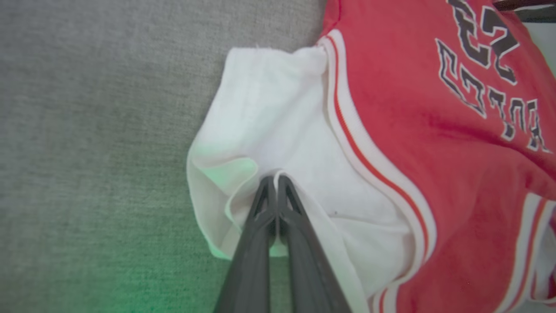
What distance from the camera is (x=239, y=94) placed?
9.8 cm

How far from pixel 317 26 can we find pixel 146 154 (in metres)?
0.111

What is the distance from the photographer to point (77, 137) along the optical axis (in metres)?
0.077

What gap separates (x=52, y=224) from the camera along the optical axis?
7.1cm

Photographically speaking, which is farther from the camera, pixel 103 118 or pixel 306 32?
pixel 306 32

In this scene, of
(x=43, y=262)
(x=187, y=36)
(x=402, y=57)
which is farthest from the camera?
(x=402, y=57)

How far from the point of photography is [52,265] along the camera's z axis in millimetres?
70

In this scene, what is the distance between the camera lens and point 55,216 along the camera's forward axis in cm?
7.2

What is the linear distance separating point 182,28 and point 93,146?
63mm

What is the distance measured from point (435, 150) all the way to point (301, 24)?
117 mm

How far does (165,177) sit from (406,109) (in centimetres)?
14.3

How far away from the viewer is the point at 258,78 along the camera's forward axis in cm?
10.0

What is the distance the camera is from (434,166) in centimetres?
13.3

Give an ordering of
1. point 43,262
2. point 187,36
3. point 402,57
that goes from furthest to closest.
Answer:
point 402,57 → point 187,36 → point 43,262

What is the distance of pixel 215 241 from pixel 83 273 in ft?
0.153

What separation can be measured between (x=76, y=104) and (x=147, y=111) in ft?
0.082

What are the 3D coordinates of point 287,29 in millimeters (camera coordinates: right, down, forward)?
(6, -65, 114)

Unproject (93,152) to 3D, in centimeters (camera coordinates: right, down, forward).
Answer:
(-6.8, 0.1, 7.8)

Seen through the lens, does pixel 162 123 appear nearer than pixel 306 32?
Yes

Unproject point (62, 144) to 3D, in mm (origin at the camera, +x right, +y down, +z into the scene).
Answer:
(-78, -2, 75)

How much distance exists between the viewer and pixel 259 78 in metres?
0.101

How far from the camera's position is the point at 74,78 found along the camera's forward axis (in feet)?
0.262
